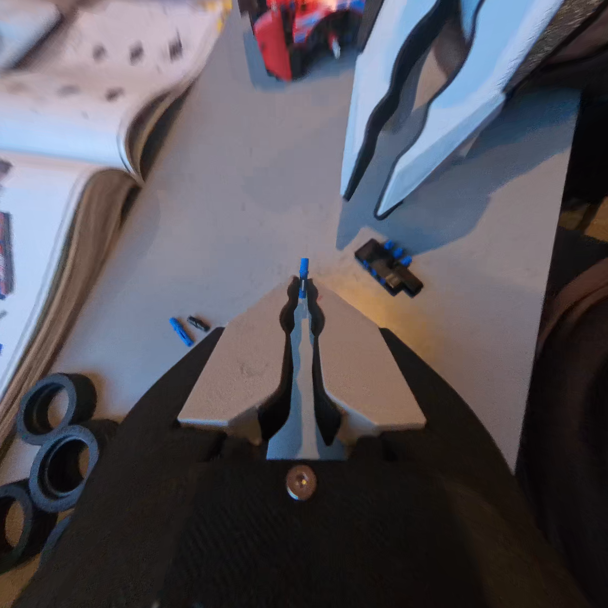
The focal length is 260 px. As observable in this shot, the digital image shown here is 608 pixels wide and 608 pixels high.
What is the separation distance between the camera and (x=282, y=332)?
0.094 m

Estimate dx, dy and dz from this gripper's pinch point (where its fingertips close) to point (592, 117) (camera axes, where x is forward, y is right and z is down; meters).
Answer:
(0.437, 0.666, -0.417)

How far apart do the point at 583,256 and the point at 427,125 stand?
25.6 centimetres

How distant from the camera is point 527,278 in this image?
158mm

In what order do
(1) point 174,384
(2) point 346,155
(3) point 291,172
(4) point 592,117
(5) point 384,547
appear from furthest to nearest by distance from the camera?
(4) point 592,117
(3) point 291,172
(2) point 346,155
(1) point 174,384
(5) point 384,547

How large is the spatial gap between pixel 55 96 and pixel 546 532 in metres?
0.522

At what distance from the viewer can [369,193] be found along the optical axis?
0.636 ft

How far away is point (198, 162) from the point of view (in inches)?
8.98

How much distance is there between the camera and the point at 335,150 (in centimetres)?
21.1

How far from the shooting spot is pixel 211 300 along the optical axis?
18.5 centimetres

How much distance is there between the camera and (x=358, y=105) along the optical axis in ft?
0.422

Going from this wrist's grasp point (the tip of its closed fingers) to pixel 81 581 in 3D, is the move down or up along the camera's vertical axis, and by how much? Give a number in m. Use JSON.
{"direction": "down", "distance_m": 0.057}

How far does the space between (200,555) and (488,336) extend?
0.554ft

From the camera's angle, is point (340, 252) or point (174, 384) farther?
point (340, 252)

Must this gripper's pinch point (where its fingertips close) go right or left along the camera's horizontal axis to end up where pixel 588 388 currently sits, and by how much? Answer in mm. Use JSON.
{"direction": "right", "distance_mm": 191}

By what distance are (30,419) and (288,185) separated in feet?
0.784

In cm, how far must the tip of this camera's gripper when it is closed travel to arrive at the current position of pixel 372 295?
5.0

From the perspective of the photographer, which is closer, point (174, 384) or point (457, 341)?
point (174, 384)

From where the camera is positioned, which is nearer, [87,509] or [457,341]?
[87,509]

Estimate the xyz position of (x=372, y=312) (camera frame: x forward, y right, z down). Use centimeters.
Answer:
(16.6, 4.5, 0.5)

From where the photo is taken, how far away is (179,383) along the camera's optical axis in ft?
0.243

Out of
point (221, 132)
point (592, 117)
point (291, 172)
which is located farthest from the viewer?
point (592, 117)

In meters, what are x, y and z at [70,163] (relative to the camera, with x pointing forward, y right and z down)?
(0.203, -0.186, -0.111)

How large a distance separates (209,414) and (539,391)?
252 millimetres

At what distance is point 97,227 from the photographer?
0.198m

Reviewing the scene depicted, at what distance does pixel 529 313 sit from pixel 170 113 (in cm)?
34.6

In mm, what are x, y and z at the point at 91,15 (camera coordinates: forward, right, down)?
(326, -272, -368)
